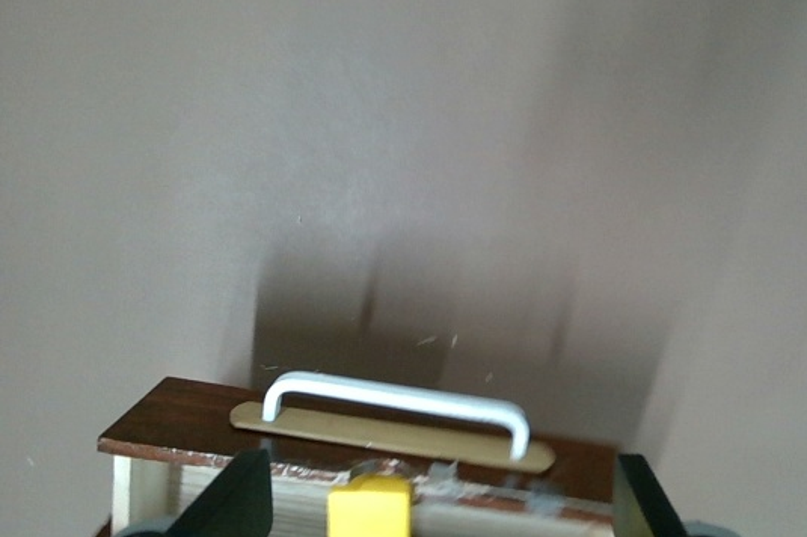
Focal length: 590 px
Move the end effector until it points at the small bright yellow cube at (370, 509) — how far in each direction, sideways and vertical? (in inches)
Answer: Left by 2.3 inches / down by 4.7 inches.
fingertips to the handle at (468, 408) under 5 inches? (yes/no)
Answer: No.
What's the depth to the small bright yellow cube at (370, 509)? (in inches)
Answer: 14.2 inches.
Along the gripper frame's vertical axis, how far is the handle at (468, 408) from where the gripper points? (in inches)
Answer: Down by 2.3 inches.
